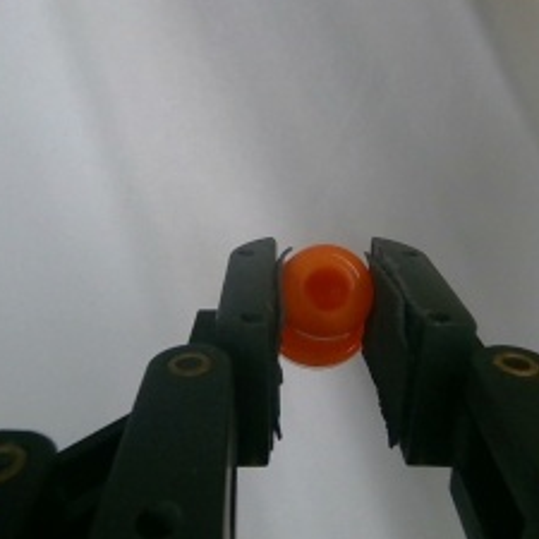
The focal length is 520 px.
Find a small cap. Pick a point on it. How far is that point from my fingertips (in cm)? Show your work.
Where the fingertips would meet: pixel (323, 300), depth ≈ 11.2 cm
Small cap: pixel (324, 305), depth ≈ 9.8 cm
Forward = object depth - fingertip depth = 9.8 - 11.2 = -1.4 cm
Right of the fingertips ≈ -0.1 cm
Down from the fingertips ≈ 0.0 cm
Distance = √(forward² + right² + down²) = √((-1.4)² + (-0.1)² + 0.0²) = 1.4 cm
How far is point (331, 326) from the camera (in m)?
0.098
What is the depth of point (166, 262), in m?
0.195
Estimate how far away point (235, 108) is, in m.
0.200
